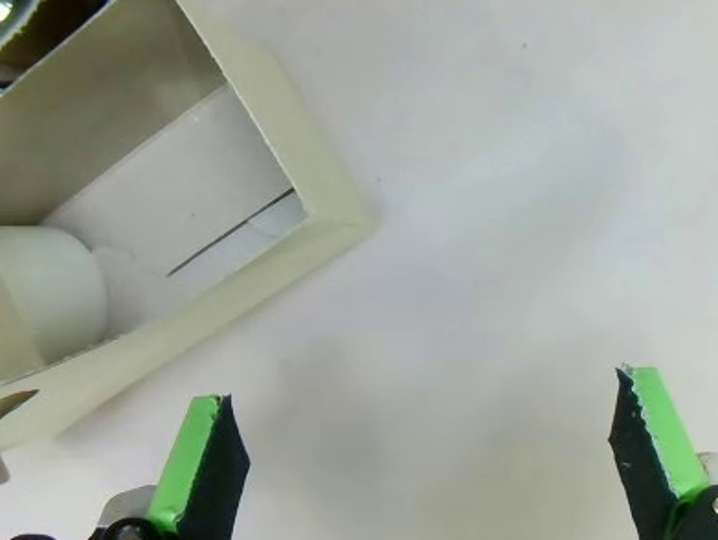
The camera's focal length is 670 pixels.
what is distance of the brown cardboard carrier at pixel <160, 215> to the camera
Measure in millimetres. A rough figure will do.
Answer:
That's 266 millimeters.
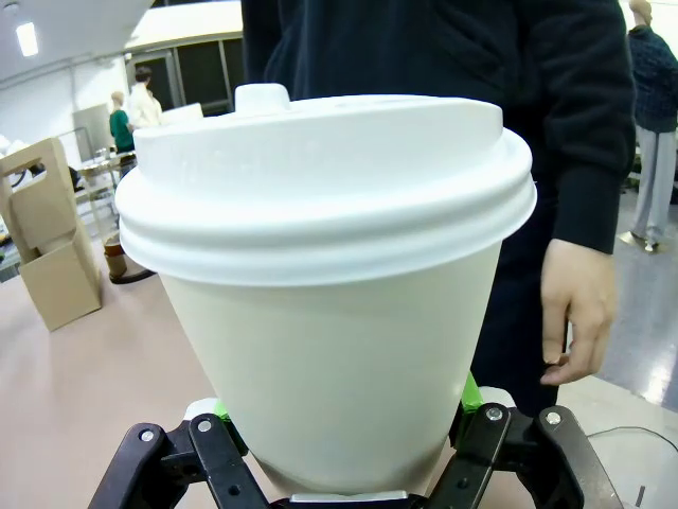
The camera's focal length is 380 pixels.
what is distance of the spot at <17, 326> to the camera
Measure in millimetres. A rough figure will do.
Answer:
That's 405 millimeters.
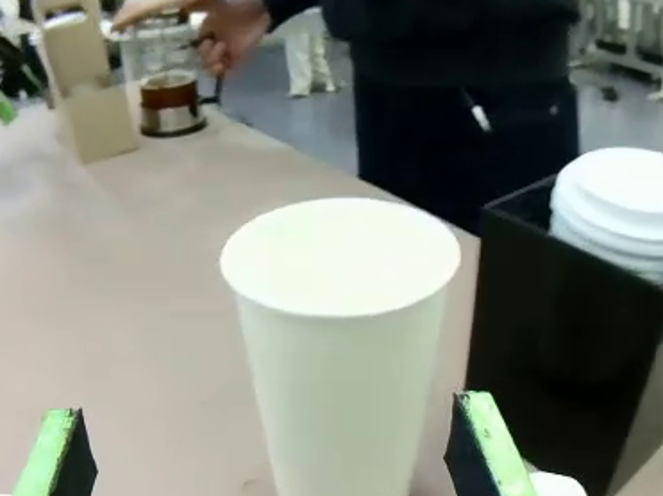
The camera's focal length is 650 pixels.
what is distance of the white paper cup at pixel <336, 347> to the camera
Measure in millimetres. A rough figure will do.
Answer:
That's 214 millimeters.
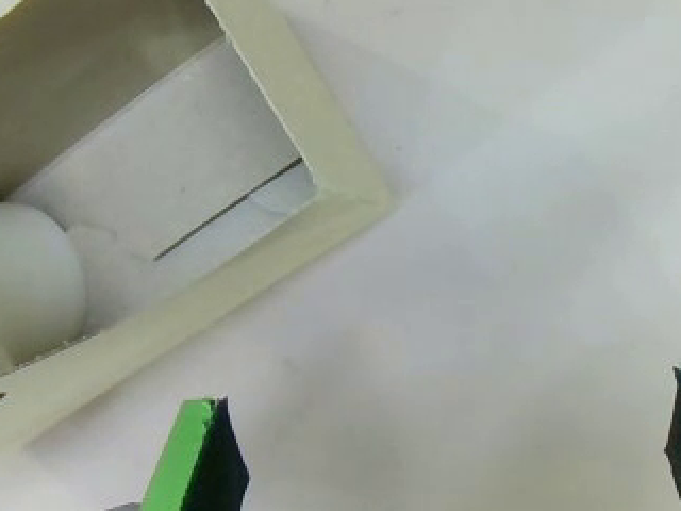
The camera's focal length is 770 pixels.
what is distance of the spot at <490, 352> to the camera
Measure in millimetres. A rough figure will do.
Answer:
That's 237 millimeters.
